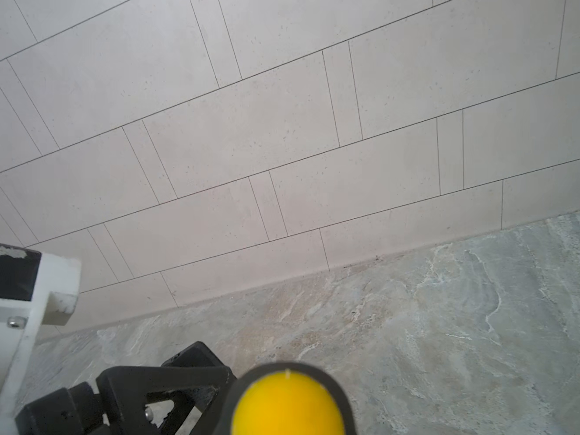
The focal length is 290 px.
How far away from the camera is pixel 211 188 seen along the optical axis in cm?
53.0

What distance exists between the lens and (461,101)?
481 millimetres

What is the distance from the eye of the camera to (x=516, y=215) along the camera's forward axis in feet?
1.770

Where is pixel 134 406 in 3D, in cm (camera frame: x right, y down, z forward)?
(-7.1, 8.0, 12.2)

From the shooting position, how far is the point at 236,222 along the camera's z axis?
55.3 centimetres

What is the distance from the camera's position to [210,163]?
0.516m

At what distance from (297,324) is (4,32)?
599 millimetres

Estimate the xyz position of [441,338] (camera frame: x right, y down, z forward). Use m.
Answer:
(0.184, 0.140, 0.357)

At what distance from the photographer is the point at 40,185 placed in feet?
1.734

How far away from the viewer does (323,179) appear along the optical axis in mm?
524

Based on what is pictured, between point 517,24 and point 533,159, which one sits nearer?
point 517,24

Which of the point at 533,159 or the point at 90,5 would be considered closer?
the point at 90,5

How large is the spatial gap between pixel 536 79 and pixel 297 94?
13.69 inches

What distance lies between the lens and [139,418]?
0.121 metres

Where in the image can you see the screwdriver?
[288, 427]

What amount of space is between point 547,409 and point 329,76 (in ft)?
1.473

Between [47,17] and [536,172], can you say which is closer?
[47,17]

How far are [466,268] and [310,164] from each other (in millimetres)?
287
